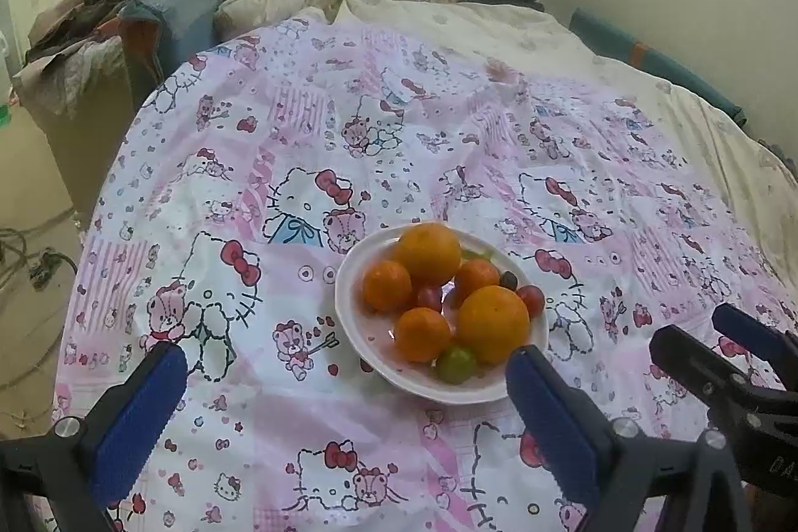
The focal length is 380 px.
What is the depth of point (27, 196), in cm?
110.3
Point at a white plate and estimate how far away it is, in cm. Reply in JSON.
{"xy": [353, 302], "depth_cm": 31.8}
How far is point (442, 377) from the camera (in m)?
0.28
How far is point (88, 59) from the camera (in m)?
0.56
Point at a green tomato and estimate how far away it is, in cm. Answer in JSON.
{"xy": [455, 365], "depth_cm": 27.4}
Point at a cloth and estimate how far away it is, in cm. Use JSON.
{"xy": [319, 151], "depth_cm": 49.0}
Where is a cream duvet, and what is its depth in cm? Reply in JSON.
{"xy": [466, 10], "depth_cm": 117.8}
